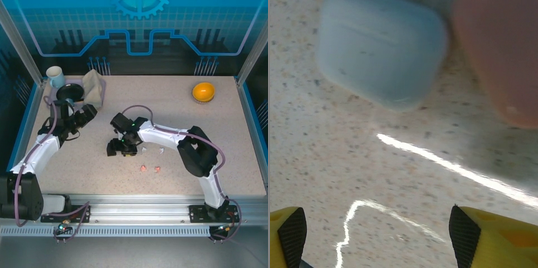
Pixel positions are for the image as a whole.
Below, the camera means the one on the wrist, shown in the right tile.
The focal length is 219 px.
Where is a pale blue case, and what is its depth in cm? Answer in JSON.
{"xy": [382, 50], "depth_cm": 8.7}
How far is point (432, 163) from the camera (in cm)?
11.9
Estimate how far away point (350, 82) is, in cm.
10.0
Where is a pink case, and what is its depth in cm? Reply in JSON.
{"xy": [508, 56], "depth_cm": 8.3}
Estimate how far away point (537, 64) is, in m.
0.080
